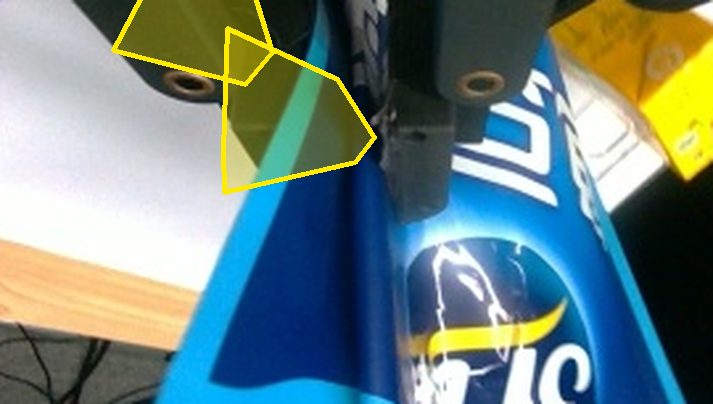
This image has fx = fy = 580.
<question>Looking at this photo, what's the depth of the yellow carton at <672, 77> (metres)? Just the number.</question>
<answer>0.20</answer>
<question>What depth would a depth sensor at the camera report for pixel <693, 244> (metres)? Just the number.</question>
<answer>1.02</answer>
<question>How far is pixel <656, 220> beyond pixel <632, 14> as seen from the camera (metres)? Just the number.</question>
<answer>0.87</answer>
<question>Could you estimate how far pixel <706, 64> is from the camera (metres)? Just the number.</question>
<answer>0.20</answer>
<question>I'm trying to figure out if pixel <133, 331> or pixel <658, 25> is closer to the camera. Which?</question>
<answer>pixel <658, 25></answer>
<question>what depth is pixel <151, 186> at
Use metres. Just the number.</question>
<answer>0.31</answer>
